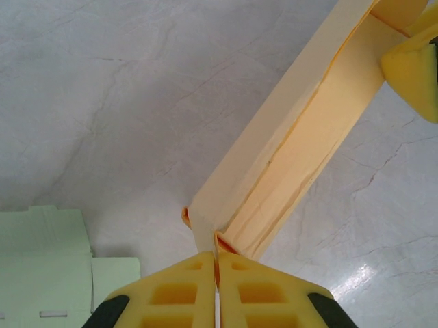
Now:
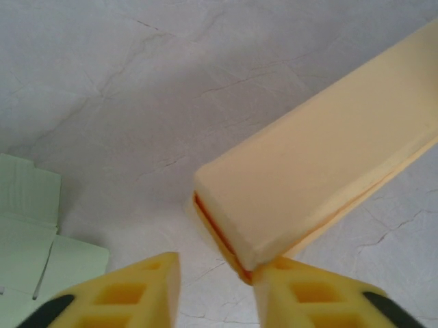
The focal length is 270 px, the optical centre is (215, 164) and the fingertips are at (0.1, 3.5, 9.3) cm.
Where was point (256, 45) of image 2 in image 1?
[211, 44]
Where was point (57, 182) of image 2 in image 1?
[79, 215]
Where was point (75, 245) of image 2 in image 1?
[110, 262]
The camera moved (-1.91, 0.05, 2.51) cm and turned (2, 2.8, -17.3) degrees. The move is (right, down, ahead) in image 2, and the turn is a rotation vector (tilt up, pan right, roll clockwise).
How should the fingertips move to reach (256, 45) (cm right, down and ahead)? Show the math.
Match in image 1: (211, 44)
Lens distortion: small
With the camera's turn undone = (211, 44) rotated by (-2, -2.8, 17.3) degrees = (232, 57)
Shift in x = 232 - 256 = -24 px
Pixels from centre = 232 - 215 = 17 px
Depth = (focal length · move right - pixels from centre · move ahead) / shift = (270 · (-1.91) - 17 · 2.51) / (-24) = (-515.7 - 42.67) / (-24) = -558.37 / (-24) = 23.3 cm
Right of the camera = (x - centre x) · depth / focal length = (256 - 215) · 23.3 / 270 = 3.5 cm
Down from the camera = (y - centre y) · depth / focal length = (45 - 164) · 23.3 / 270 = -10.3 cm
Offset = (right, down, depth) - fingertips = (3.5, -10.3, 23.3) - (0.1, 3.5, 9.3) = (3.4, -13.8, 14.0) cm
Between the fingers? no
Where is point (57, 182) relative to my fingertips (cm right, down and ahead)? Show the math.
Match in image 1: (79, 215)
Lens distortion: small
With the camera's turn undone = (79, 215) rotated by (-2, -2.8, 17.3) degrees = (51, 180)
Shift in x = 51 - 57 = -6 px, too small to triangulate
Depth by eye ≈ 16.0 cm
Right of the camera ≈ -9.5 cm
Down from the camera ≈ 1.0 cm
Offset = (right, down, depth) - fingertips = (-9.5, 1.0, 16.0) - (0.1, 3.5, 9.3) = (-9.6, -2.5, 6.7) cm
Between the fingers? no
